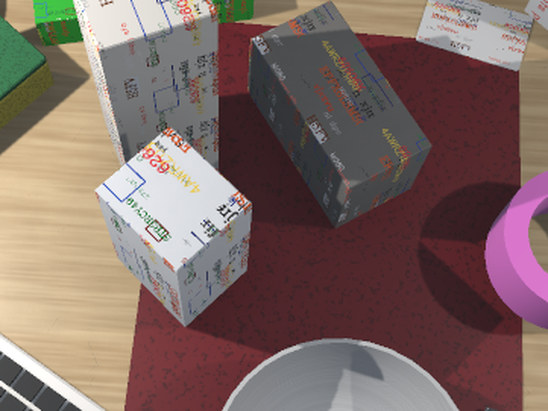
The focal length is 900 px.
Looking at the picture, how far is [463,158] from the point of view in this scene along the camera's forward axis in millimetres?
711

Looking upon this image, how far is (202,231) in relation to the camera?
0.536 metres

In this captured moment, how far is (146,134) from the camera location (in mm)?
588

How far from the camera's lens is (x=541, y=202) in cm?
65.2

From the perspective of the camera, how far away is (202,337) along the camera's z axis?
25.44 inches

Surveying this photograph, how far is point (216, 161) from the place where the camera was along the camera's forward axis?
0.671 meters

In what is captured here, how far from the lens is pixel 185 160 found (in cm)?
55.3
